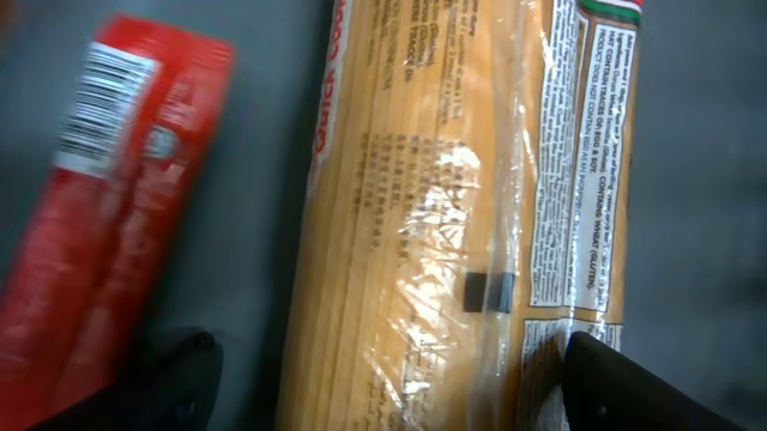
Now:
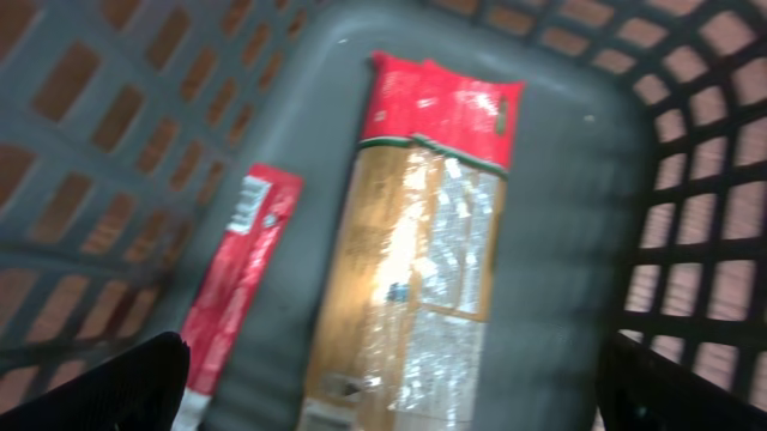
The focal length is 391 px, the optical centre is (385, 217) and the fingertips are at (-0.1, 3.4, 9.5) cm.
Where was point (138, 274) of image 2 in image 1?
out of view
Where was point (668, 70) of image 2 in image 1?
out of view
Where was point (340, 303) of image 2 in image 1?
[351, 338]
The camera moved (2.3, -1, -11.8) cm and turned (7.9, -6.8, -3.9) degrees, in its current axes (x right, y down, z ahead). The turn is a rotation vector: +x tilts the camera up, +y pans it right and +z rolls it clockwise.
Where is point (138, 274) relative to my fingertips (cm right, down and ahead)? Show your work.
In image 1: out of view, so can't triangulate
Depth ≈ 18.4 cm
Right of the camera ≈ -11.8 cm
Down from the camera ≈ 2.8 cm
From the fingertips = (right, down, depth) − fingertips = (-11.8, 2.8, 18.4) − (-0.1, 3.4, 9.5) = (-11.7, -0.6, 8.9) cm
If I closed now, would that point be between the fingertips? no
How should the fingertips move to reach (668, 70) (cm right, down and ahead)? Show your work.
In image 1: out of view, so can't triangulate
Depth ≈ 21.4 cm
Right of the camera ≈ 15.7 cm
Down from the camera ≈ -8.2 cm
From the fingertips = (right, down, depth) − fingertips = (15.7, -8.2, 21.4) − (-0.1, 3.4, 9.5) = (15.8, -11.6, 11.9) cm
If I closed now, would that point be between the fingertips? no
